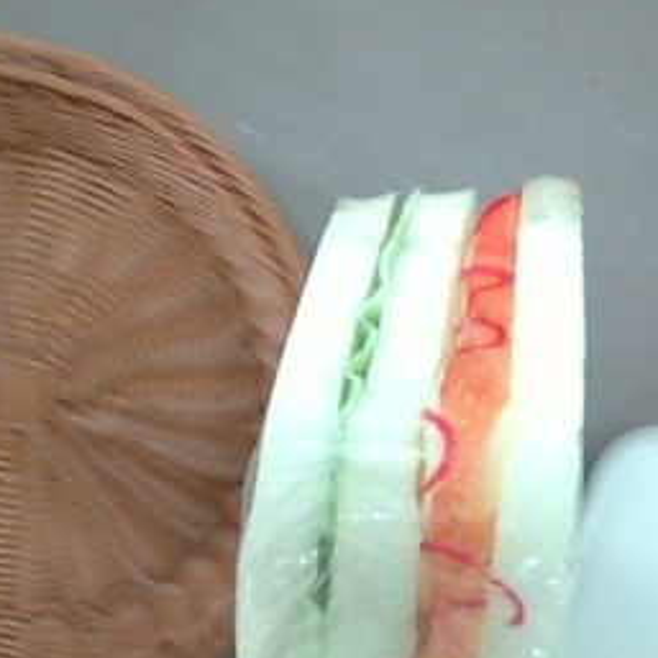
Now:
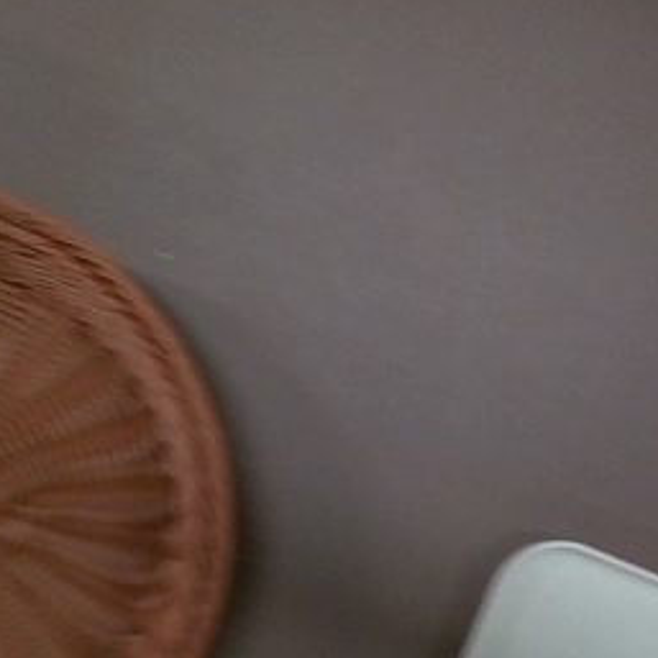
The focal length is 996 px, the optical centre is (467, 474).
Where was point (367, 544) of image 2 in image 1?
hidden
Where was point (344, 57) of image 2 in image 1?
out of view
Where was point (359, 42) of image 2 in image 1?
out of view
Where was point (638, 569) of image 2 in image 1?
out of view
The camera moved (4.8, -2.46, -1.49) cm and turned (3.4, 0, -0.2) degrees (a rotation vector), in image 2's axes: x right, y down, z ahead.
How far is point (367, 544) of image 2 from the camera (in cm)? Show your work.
Match in image 1: hidden, so can't triangulate
Depth by eye ≈ 49.0 cm
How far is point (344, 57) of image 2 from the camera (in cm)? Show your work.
Match in image 1: out of view, so can't triangulate
Depth by eye ≈ 47.2 cm
